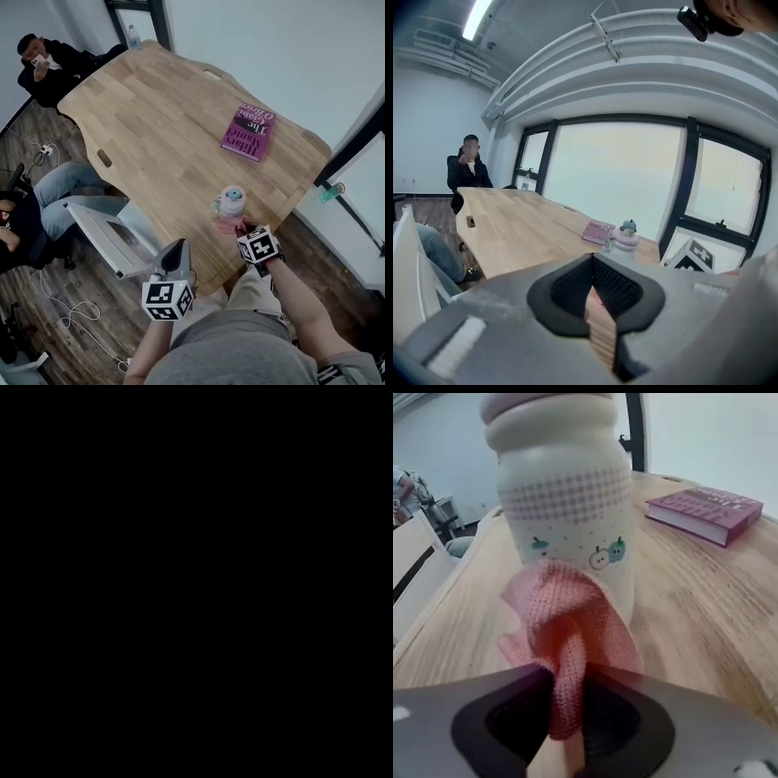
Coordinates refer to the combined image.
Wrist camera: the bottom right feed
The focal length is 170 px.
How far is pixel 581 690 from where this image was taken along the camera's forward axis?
87 mm

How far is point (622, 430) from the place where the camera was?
1379mm

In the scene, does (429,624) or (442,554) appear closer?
(429,624)

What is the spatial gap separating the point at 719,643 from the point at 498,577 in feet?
0.874

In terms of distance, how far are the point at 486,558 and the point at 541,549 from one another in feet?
0.819

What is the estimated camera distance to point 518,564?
25.3 centimetres

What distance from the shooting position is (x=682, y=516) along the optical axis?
25.2 cm

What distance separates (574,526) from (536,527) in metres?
0.017

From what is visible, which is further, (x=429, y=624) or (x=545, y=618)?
(x=429, y=624)

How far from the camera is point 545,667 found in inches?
3.54

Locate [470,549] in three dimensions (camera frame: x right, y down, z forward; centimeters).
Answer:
(-25.3, -7.8, 33.4)

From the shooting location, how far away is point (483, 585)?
22.5 centimetres

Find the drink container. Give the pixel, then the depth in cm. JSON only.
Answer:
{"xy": [559, 492], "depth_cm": 6.3}

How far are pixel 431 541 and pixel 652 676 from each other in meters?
0.637

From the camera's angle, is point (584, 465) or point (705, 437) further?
point (705, 437)

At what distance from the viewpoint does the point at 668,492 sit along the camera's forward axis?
450mm

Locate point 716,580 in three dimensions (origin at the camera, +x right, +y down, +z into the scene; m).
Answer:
(0.147, -0.005, 0.174)

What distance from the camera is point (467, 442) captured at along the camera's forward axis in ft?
6.727
